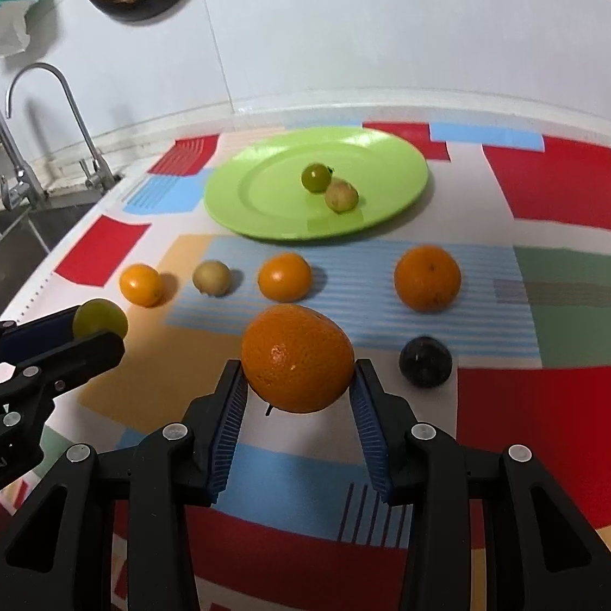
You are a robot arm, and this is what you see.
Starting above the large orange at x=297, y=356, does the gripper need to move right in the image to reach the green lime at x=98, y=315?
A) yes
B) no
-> B) no
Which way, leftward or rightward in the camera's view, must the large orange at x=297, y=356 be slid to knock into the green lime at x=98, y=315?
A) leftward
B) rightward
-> A) leftward
